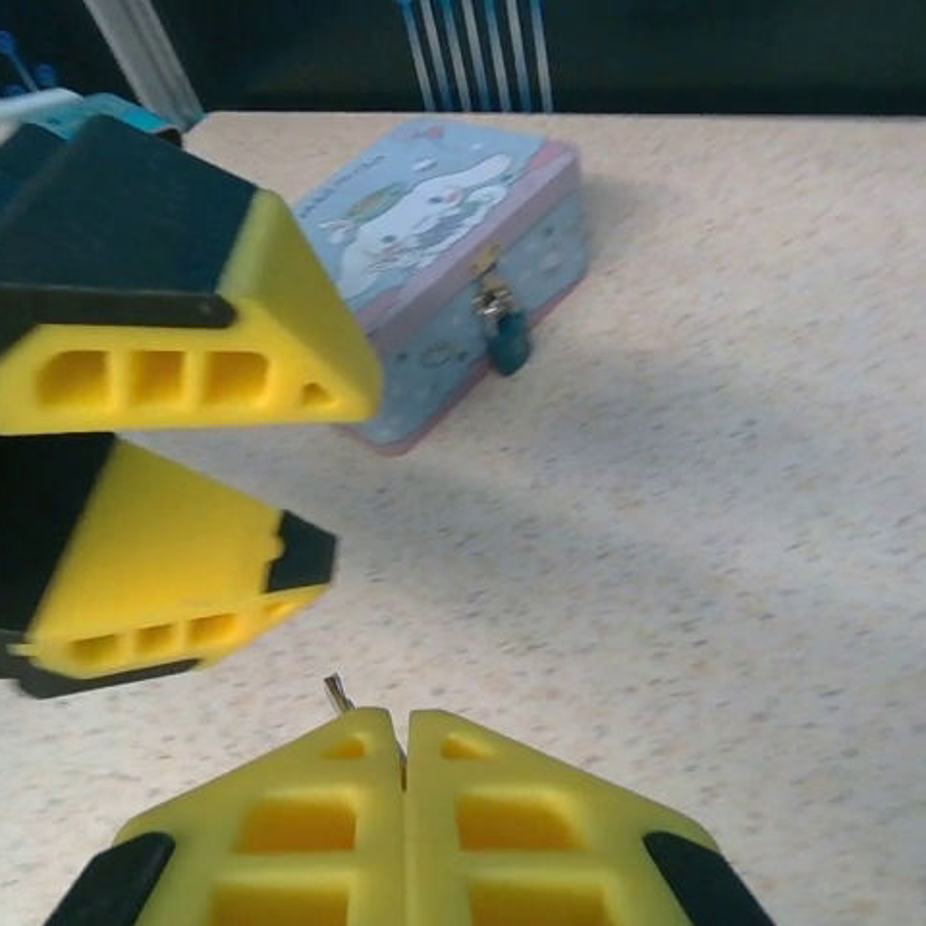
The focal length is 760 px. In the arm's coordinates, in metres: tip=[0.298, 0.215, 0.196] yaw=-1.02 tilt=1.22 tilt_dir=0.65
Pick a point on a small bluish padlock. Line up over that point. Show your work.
Small bluish padlock: at (504, 326)
Where the gripper would land: below the picture
Error right in the picture ~ 0.014 m
Error up in the picture ~ 0.273 m
Picture right, in the arm's axes = (cos(yaw), sin(yaw)) = (cos(-1.02), sin(-1.02)) = (0.523, -0.852)
Picture up, in the arm's axes = (-sin(yaw), cos(yaw)) = (0.852, 0.523)
Move = error right * picture right + error up * picture up = 0.014 * (0.523, -0.852) + 0.273 * (0.852, 0.523) = (0.240, 0.131) m
Target = tip + move = (0.298, 0.215) + (0.240, 0.131) = (0.538, 0.346) m
Length of the move = sqrt(0.240**2 + 0.131**2) = 0.273 m
Lined up to begin with (within 0.02 m)? 0.273 >= 0.02, so no
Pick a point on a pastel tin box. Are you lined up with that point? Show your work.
Pastel tin box: at (454, 217)
Where the gripper would land: below the picture
Error right in the picture ~ 0.001 m
Error up in the picture ~ 0.304 m
Picture right, in the arm's axes = (cos(yaw), sin(yaw)) = (cos(-1.02), sin(-1.02)) = (0.523, -0.852)
Picture up, in the arm's axes = (-sin(yaw), cos(yaw)) = (0.852, 0.523)
Move = error right * picture right + error up * picture up = 0.001 * (0.523, -0.852) + 0.304 * (0.852, 0.523) = (0.260, 0.158) m
Target = tip + move = (0.298, 0.215) + (0.260, 0.158) = (0.558, 0.373) m
Length of the move = sqrt(0.260**2 + 0.158**2) = 0.304 m
Lined up (within 0.02 m)? 0.304 >= 0.02, so no
